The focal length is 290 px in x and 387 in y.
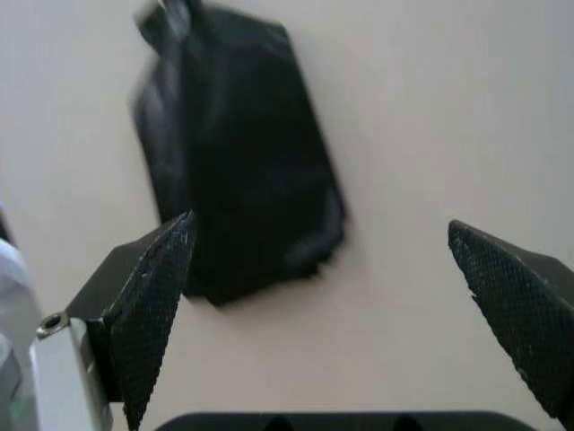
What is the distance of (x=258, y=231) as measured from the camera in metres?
0.476

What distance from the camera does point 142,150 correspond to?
535 millimetres

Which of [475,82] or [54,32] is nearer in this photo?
[475,82]

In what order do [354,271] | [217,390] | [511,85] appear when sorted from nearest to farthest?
[511,85], [354,271], [217,390]

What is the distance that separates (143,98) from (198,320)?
0.336 meters

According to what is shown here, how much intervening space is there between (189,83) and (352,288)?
0.370 m

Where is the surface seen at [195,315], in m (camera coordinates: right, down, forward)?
(-0.183, 0.152, 0.604)

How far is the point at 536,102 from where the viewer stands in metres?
0.380

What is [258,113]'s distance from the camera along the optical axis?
1.482 ft

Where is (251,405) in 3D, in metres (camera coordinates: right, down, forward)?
(-0.066, 0.293, 0.607)

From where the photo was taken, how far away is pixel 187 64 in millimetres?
469

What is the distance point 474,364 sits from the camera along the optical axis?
0.457 meters

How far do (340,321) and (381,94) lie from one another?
289 millimetres

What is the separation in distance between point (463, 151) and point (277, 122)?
27.0 centimetres

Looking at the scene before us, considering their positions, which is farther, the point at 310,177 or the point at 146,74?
the point at 146,74

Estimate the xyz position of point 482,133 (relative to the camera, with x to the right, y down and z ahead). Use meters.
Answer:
(0.278, -0.087, 0.403)

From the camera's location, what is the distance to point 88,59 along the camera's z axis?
1.824 feet

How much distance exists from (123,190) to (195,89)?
9.83 inches

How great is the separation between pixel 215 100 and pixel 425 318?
1.392 feet

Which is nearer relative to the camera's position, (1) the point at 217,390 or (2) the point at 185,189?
(2) the point at 185,189

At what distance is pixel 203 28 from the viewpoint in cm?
45.1

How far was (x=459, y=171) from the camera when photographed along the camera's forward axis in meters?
0.418

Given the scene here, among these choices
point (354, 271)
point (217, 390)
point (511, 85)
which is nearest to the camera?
point (511, 85)
